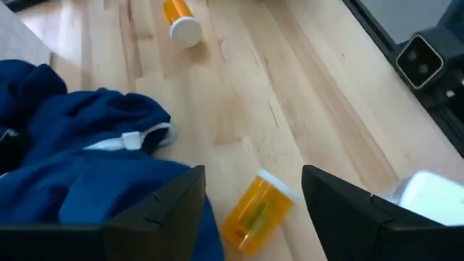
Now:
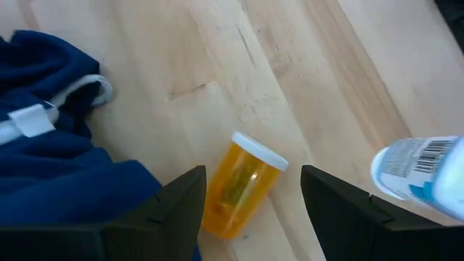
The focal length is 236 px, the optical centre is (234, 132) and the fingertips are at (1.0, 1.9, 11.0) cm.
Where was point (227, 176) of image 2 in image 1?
[249, 204]
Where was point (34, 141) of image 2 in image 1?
[129, 152]
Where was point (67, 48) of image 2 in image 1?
[154, 105]
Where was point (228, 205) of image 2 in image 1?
[247, 231]
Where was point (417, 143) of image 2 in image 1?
[397, 183]
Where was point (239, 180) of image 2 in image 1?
[258, 209]
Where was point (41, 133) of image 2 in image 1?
[133, 149]
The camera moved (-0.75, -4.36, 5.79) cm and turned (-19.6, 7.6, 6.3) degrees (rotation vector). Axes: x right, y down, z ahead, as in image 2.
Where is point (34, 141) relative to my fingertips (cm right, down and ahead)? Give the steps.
In image 1: (129, 152)
Lens distortion: small
Corrected for the turn = (129, 152) rotated by (19.6, -7.6, -6.3) degrees = (84, 83)
Disparity in y = 83 − 141 = -58 px
Pixels from centre = 83 − 132 = -49 px
Depth = (focal length × move down − pixels from centre × move ahead) / disparity = (236 × (-4.36) − (-49) × 5.79) / (-58) = (-1028.96 − (-283.71)) / (-58) = -745.25 / (-58) = 12.8 cm
Right of the camera ≈ -11.0 cm
Down from the camera ≈ 0.5 cm
From the fingertips = (right, down, depth) − fingertips = (-11.0, 0.5, 12.8) − (1.0, 1.9, 11.0) = (-12.0, -1.4, 1.8) cm
Is that point where the fingertips would close? no
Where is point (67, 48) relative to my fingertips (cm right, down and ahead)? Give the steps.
In image 1: (154, 105)
Lens distortion: small, but the parallax is too slight for a reliable depth
Depth by eye ≈ 17.2 cm
Right of the camera ≈ -12.4 cm
Down from the camera ≈ -6.2 cm
From the fingertips = (right, down, depth) − fingertips = (-12.4, -6.2, 17.2) − (1.0, 1.9, 11.0) = (-13.4, -8.1, 6.2) cm
Is that point where the fingertips would close? no
